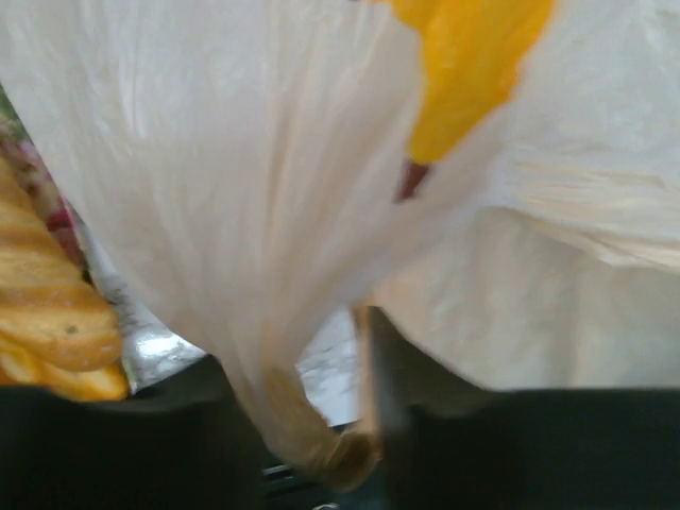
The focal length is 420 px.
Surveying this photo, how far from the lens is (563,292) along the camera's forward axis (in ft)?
1.514

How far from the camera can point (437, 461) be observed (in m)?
0.052

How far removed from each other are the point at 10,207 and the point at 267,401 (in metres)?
0.265

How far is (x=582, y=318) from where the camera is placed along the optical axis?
46.8 cm

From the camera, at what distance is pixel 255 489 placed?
97 millimetres

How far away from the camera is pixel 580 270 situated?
1.487 feet

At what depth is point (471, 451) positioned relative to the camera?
3.9cm

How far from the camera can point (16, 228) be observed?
0.881 ft

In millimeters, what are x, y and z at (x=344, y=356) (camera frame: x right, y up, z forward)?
(2, -89, 386)

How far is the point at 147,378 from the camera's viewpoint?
13.68 inches

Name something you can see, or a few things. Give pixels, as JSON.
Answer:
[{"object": "bag", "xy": [320, 436]}]

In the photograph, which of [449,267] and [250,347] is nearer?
[250,347]

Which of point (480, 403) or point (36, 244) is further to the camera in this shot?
point (36, 244)

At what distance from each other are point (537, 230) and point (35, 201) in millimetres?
449

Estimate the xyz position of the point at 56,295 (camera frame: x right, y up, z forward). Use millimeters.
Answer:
(-191, -24, 275)

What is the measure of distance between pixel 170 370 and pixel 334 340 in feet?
0.469

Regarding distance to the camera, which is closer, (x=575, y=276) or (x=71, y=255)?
(x=71, y=255)

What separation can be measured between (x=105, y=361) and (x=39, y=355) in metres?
0.040
